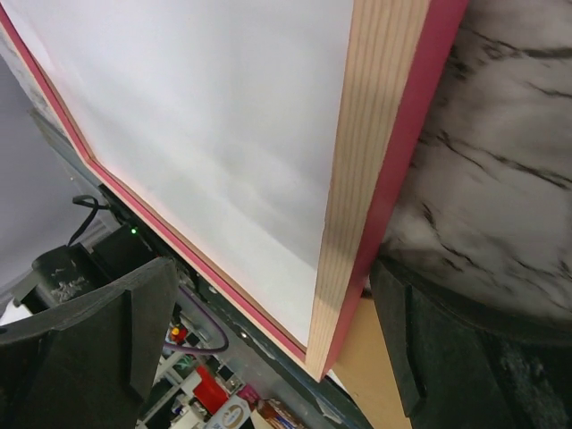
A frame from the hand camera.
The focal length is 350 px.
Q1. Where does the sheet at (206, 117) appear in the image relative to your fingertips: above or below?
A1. above

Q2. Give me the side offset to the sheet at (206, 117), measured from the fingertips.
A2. 1.3 inches to the left

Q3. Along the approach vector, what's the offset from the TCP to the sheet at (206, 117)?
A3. 2.5 inches

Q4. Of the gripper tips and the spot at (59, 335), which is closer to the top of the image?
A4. the gripper tips

